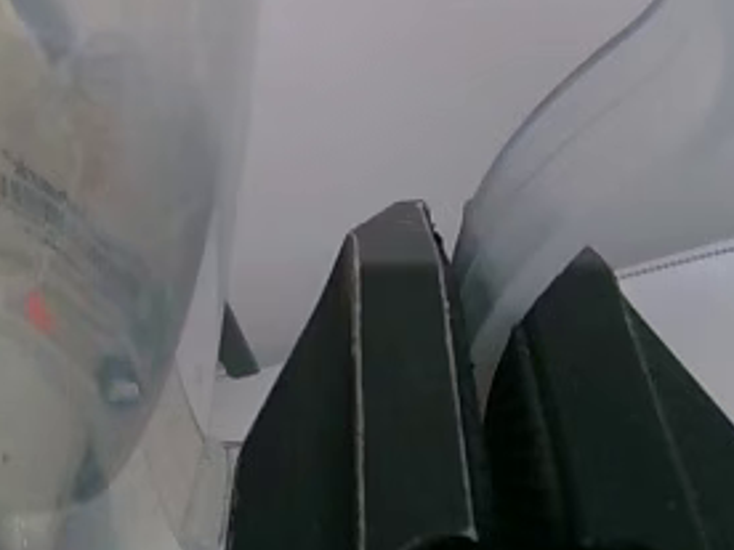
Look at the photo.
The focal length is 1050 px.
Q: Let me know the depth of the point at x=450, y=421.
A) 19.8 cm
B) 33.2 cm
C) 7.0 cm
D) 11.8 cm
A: C
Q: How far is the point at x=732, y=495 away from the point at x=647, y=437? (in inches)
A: 0.2 in
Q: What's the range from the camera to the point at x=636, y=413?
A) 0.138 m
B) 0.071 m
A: B
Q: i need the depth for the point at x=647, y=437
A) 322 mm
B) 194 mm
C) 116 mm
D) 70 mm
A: D
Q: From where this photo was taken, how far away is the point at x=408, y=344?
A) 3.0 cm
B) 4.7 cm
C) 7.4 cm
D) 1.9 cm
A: C
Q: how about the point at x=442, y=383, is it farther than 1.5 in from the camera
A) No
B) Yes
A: B
